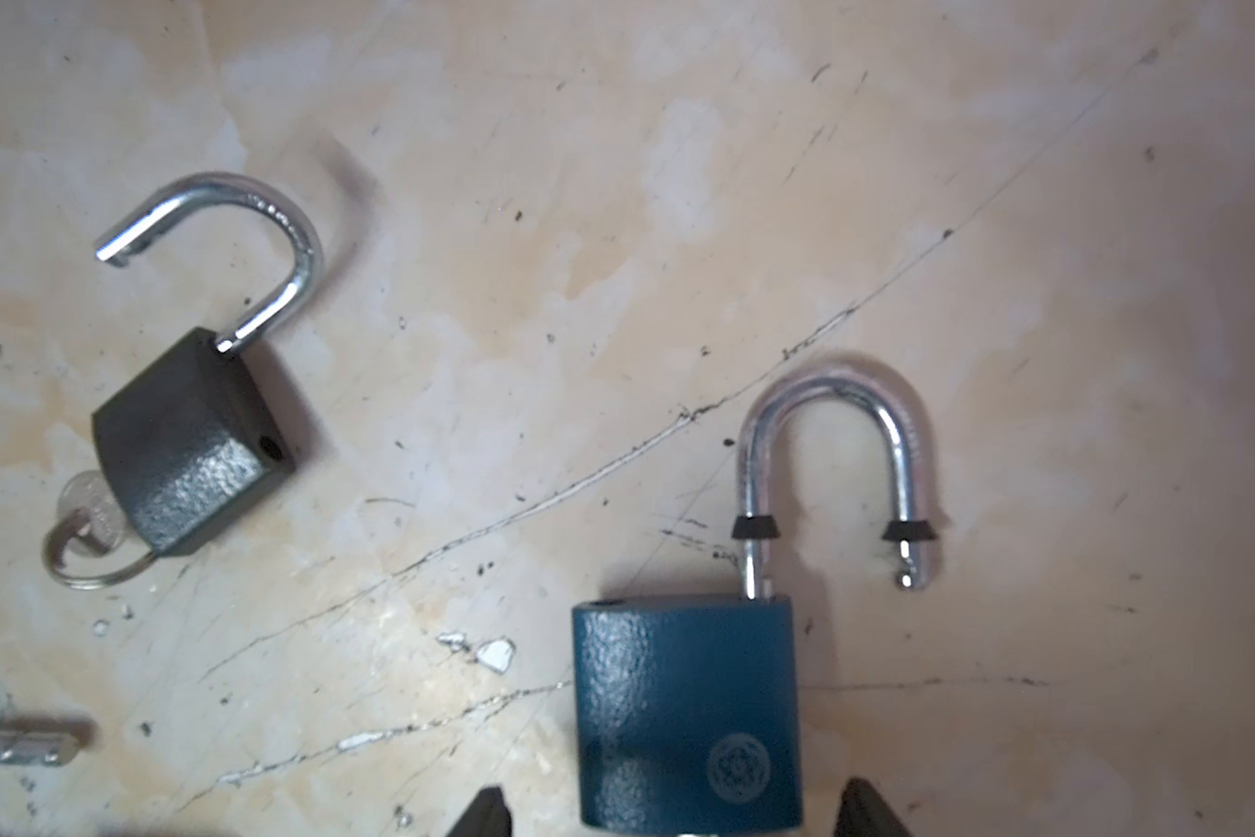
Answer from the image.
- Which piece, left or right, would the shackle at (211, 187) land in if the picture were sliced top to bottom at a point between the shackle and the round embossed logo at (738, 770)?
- Left.
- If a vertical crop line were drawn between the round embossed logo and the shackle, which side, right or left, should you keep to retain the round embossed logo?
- Right.
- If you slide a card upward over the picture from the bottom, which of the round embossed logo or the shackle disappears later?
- The shackle.
